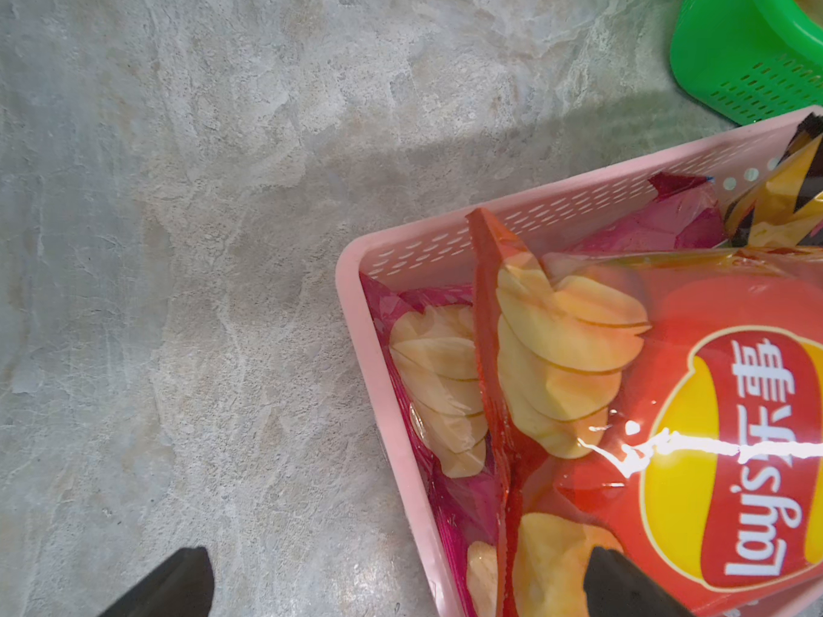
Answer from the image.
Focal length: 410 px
Tell the distance of the fingers tips to the orange-red bag at <746, 423>. [millimetres]
=> 111
